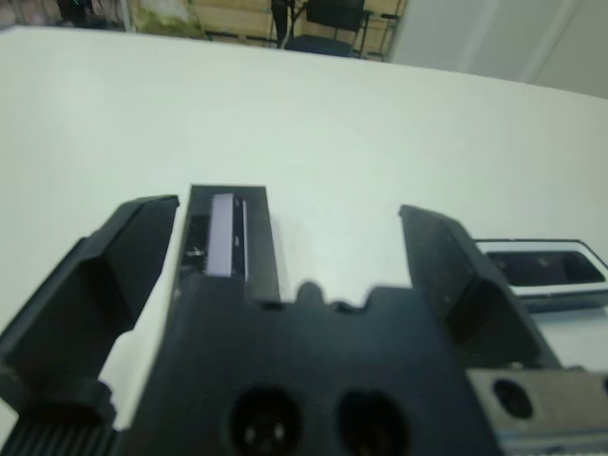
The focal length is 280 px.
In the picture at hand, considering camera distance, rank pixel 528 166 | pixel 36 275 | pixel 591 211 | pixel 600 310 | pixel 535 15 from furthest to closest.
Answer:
1. pixel 535 15
2. pixel 528 166
3. pixel 591 211
4. pixel 600 310
5. pixel 36 275

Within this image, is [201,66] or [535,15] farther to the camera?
[535,15]

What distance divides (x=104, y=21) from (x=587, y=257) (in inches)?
158.93

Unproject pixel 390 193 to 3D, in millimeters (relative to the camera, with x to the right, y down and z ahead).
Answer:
(97, -34, 262)

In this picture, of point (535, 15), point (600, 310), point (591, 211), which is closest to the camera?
point (600, 310)

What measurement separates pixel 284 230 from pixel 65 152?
21.0 cm

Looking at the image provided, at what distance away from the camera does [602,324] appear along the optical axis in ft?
0.59

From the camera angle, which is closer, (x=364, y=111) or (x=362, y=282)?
(x=362, y=282)

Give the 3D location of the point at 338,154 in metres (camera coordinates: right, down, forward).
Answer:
(0.055, -0.081, 0.303)

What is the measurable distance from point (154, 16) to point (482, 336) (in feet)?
8.05

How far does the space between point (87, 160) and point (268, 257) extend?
19.8 cm

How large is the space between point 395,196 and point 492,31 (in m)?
2.77

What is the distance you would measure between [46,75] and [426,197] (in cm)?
50.0

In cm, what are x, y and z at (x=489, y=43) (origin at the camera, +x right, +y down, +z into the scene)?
(157.2, -144.7, 213.7)

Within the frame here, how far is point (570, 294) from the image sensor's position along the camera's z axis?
0.17m

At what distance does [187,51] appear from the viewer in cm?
50.3

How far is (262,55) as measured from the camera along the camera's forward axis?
1.766ft

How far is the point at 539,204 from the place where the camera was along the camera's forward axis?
0.918ft

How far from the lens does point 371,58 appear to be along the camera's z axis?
2.43 metres

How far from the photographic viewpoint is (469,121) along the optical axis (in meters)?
0.42

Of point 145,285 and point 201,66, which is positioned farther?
point 201,66

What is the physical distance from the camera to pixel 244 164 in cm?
26.9

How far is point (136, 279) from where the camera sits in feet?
0.27
